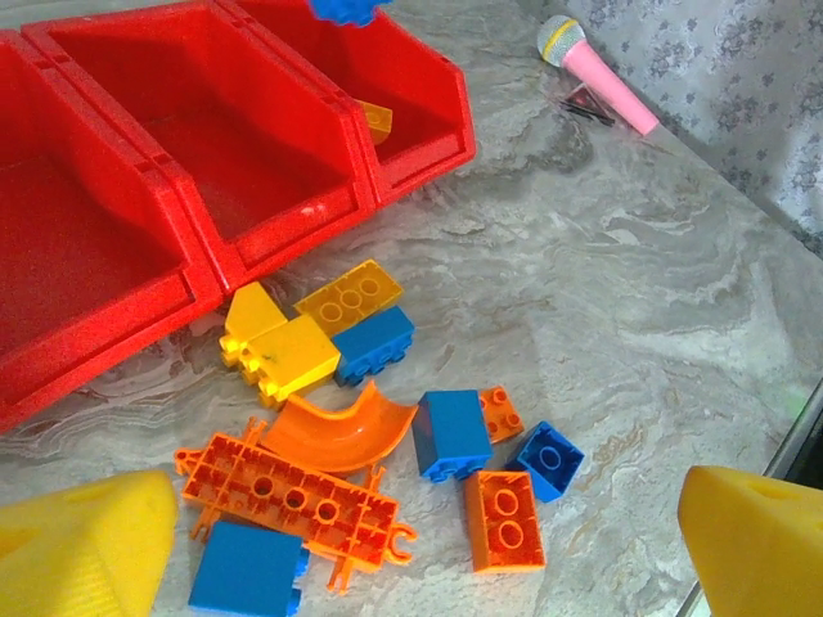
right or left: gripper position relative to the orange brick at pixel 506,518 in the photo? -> left
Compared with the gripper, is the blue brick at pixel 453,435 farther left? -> no
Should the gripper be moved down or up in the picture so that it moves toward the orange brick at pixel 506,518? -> down
